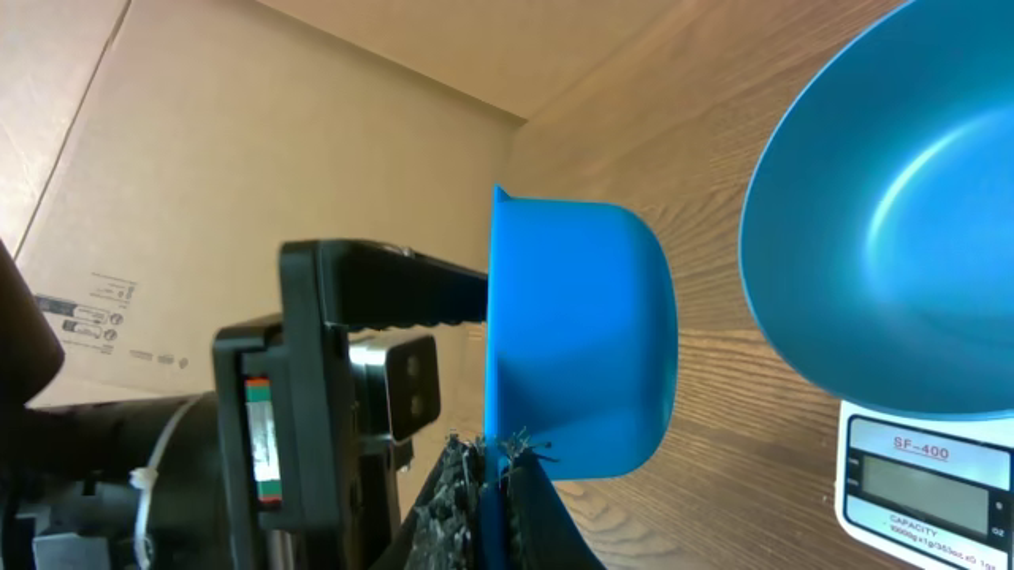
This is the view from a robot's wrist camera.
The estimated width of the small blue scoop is four centimetres.
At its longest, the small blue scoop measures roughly six centimetres.
